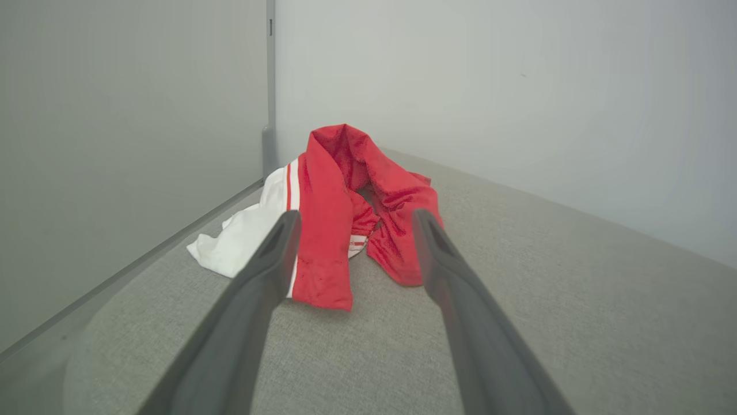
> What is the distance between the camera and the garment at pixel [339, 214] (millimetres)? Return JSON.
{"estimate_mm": 248}
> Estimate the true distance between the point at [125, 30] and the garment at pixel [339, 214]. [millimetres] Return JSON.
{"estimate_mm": 502}
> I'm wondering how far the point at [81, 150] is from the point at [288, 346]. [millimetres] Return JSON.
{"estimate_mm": 498}
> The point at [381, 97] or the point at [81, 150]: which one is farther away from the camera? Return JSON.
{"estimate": "point at [381, 97]"}
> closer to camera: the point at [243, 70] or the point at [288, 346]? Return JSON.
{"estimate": "point at [288, 346]"}
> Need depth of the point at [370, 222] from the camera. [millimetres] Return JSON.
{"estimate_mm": 300}
